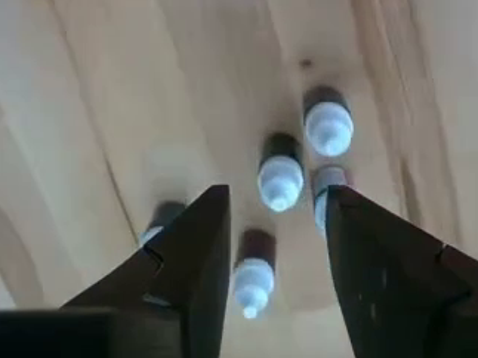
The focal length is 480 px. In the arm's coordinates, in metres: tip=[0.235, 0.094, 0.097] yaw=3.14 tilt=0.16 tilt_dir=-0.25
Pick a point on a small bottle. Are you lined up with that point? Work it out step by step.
Small bottle: pixel (327, 126)
Where the gripper would land: (304, 95)
Error right in the picture ≈ 0.010 m
Error up in the picture ≈ -0.002 m
Picture right, in the arm's axes = (cos(yaw), sin(yaw)) = (cos(3.14), sin(3.14)) = (-1.000, 0.002)
Picture up, in the arm's axes = (-sin(yaw), cos(yaw)) = (-0.002, -1.000)
Move = error right · picture right + error up · picture up = 0.010 · (-1.000, 0.002) + (-0.002) · (-0.002, -1.000) = (-0.010, 0.002) m
Goal = tip + move = (0.235, 0.094) + (-0.010, 0.002) = (0.225, 0.096) m
Distance to move = √((-0.010)² + 0.002²) = 0.010 m
Lined up (within 0.02 m)? 0.010 < 0.02, so yes
